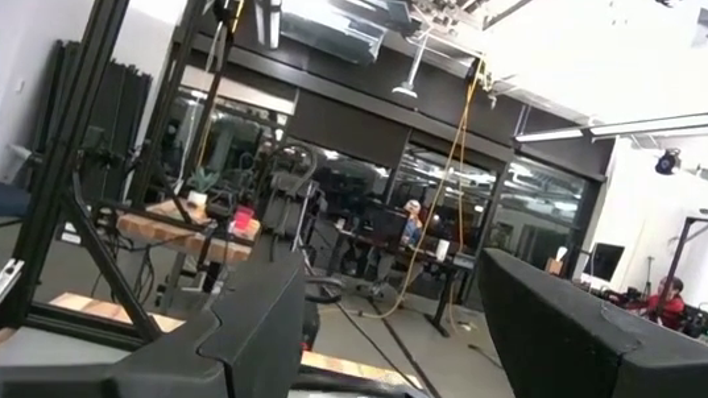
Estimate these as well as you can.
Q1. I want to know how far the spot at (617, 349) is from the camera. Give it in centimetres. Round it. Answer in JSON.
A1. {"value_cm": 6}

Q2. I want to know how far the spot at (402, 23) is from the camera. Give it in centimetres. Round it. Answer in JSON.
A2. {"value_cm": 368}

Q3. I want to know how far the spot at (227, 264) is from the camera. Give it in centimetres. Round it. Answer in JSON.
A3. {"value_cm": 168}

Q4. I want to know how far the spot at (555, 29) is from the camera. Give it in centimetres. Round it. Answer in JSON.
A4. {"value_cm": 339}

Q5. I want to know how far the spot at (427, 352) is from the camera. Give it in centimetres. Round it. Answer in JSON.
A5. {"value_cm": 382}

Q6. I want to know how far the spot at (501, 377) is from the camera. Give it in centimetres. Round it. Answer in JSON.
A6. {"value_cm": 373}

